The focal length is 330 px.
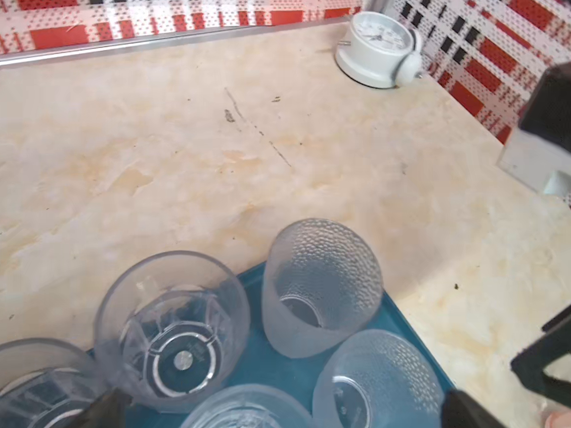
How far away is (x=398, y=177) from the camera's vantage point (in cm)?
43.5

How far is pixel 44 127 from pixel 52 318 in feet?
0.661

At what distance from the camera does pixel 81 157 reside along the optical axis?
34.3cm

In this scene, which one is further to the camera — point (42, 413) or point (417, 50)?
point (417, 50)

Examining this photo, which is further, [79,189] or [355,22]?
[355,22]

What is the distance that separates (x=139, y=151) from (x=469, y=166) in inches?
17.25

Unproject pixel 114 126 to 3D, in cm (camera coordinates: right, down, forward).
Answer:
(-19.3, -9.2, 37.5)

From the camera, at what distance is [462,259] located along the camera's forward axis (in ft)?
1.268

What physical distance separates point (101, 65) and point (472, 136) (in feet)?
1.756

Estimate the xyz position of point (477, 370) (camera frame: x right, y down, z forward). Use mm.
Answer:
(182, 140, 316)

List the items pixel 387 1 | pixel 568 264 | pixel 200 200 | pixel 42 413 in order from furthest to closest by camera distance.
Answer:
pixel 387 1 > pixel 568 264 > pixel 200 200 > pixel 42 413

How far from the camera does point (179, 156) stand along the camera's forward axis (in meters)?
0.373

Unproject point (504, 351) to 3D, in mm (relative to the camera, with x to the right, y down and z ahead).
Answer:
(218, 129, 334)

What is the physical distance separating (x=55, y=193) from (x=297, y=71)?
1.178 feet

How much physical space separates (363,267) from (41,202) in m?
0.295

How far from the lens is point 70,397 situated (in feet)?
0.726

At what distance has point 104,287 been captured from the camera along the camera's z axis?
11.04 inches

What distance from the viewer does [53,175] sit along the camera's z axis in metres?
0.325

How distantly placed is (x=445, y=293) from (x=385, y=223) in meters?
0.094

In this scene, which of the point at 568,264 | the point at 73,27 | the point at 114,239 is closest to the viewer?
the point at 114,239

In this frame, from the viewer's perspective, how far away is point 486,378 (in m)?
0.314

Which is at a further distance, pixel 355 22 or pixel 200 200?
pixel 355 22

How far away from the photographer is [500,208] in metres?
0.449
